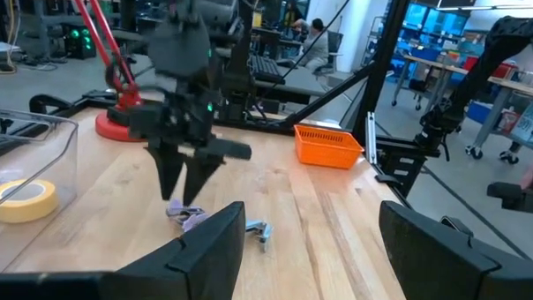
how far is the hand from the yellow roll located at (33, 202) at the finger tips
Use a full sentence.
The distance from the fingertips to the yellow roll located at (33, 202) is 40.2 cm.
